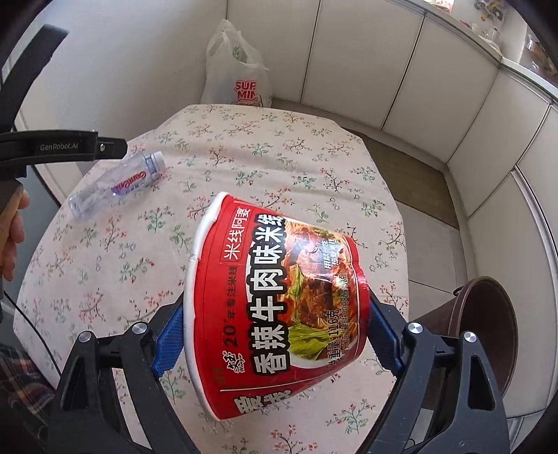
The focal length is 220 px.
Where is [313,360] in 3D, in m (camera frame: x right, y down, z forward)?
(0.014, 0.056, 0.078)

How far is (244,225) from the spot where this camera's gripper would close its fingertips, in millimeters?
50

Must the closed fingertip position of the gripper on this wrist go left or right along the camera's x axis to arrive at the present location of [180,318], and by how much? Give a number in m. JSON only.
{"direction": "left", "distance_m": 0.043}

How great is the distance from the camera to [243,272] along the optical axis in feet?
0.28

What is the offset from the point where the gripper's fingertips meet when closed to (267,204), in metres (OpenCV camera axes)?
(-0.018, -0.069, 0.174)

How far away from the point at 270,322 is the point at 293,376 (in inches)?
1.15

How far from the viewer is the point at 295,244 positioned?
0.321ft

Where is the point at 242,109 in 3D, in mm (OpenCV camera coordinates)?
(-88, -288, 461)

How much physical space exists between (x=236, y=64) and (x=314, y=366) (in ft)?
2.89

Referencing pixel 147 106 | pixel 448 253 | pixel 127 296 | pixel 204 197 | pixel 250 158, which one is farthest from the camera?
pixel 448 253

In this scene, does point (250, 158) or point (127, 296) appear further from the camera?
point (250, 158)

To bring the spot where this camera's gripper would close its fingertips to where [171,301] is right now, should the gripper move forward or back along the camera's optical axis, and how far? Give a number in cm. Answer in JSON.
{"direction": "forward", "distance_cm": 8.3}

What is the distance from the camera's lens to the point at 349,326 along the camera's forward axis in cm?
8.4

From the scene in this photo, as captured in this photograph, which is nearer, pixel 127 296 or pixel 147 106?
pixel 127 296

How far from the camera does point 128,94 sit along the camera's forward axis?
421 mm

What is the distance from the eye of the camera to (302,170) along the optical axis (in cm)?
35.1

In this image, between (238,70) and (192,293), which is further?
(238,70)

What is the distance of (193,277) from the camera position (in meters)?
0.08

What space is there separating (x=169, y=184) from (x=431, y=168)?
1.19 meters

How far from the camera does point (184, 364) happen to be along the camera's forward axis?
17.6 centimetres

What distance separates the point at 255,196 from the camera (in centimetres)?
31.0

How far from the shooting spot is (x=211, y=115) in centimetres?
43.7

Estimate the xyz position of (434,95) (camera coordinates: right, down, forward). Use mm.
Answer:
(663, -566, 603)

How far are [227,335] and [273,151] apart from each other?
0.35 meters

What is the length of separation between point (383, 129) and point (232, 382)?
1071 millimetres

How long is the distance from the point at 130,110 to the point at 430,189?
120.4 centimetres

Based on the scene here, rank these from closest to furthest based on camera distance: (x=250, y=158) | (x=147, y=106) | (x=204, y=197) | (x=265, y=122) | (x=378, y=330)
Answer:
(x=378, y=330) < (x=204, y=197) < (x=250, y=158) < (x=265, y=122) < (x=147, y=106)
